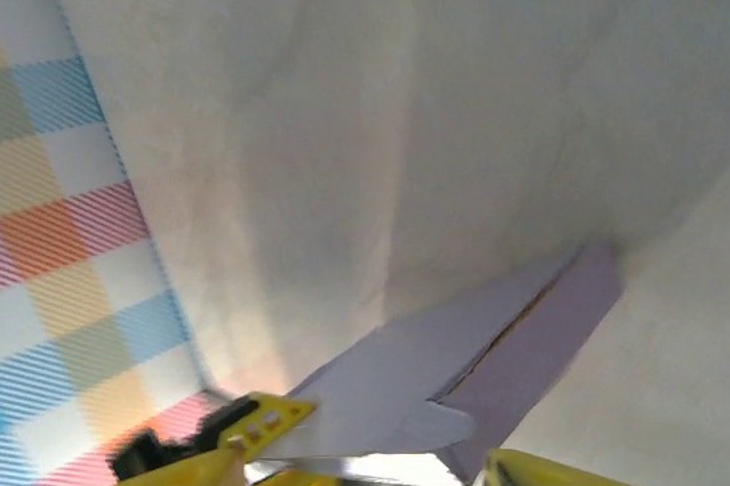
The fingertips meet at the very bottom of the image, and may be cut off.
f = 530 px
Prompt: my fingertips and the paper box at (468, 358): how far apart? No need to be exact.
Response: The paper box at (468, 358) lies roughly 13 cm from the fingertips.

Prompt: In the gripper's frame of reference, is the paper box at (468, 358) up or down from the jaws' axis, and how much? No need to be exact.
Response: For the arm to point straight at the paper box at (468, 358), its up/down shift in the gripper's frame is 5 cm down.

